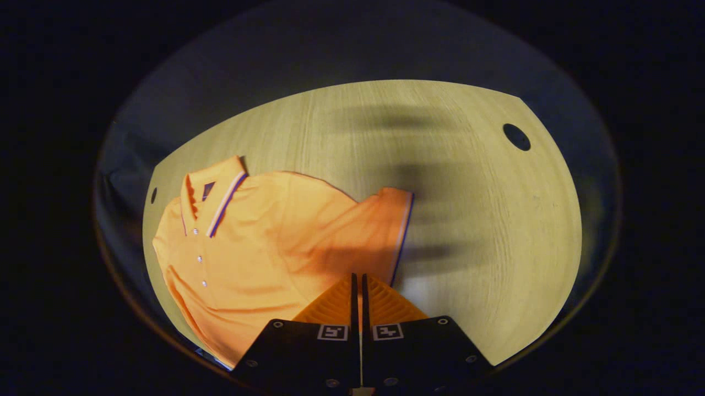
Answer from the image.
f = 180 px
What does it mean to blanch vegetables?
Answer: Boil them briefly, then cool them quickly in iced water.
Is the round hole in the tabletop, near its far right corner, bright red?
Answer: No, the hole near the far right corner looks black.
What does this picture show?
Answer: A wide-angle view past a gripper's two fingers shows a collared shirt lying on a pale wood-grain surface, with dark surroundings.
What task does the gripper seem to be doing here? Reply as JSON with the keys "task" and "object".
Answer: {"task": "handling or folding a garment", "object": "polo shirt"}
How far back from the lens is the sleeve near (380, 231)? (Unit: centimeters)
Answer: The picture puts the sleeve near (380, 231) at a depth of 15.9 centimeters.
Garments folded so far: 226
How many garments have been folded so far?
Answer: So far, 226 garments have been folded.
